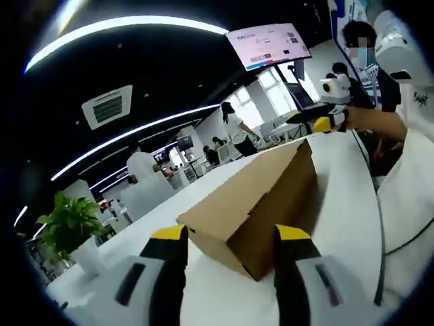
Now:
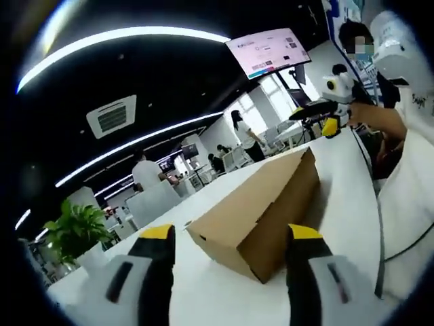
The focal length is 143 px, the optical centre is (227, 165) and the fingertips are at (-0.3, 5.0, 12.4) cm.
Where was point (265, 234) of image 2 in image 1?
[258, 228]
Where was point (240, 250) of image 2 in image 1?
[230, 245]
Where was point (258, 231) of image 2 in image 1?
[250, 224]
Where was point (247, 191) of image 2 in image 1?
[239, 182]
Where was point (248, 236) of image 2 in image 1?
[240, 229]
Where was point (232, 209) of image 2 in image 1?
[223, 200]
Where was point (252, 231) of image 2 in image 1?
[244, 224]
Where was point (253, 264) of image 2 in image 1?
[245, 260]
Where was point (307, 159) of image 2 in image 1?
[303, 150]
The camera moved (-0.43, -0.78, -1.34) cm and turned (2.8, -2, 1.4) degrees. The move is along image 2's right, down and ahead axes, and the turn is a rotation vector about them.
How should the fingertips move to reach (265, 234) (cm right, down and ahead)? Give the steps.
Match in image 1: (258, 228)
Lens distortion: too large to triangulate
Depth ≈ 16.1 cm
Right of the camera ≈ 4.8 cm
Down from the camera ≈ 8.7 cm
Offset = (right, down, depth) − fingertips = (4.8, 8.7, 16.1) − (-0.3, 5.0, 12.4) = (5.1, 3.7, 3.7) cm
If I closed now, would that point be between the fingertips? no
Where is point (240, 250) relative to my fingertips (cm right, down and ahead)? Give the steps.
Match in image 1: (230, 245)
Lens distortion: too large to triangulate
Depth ≈ 13.5 cm
Right of the camera ≈ 1.4 cm
Down from the camera ≈ 9.3 cm
Offset = (right, down, depth) − fingertips = (1.4, 9.3, 13.5) − (-0.3, 5.0, 12.4) = (1.7, 4.3, 1.1) cm
If I closed now, would that point be between the fingertips? no
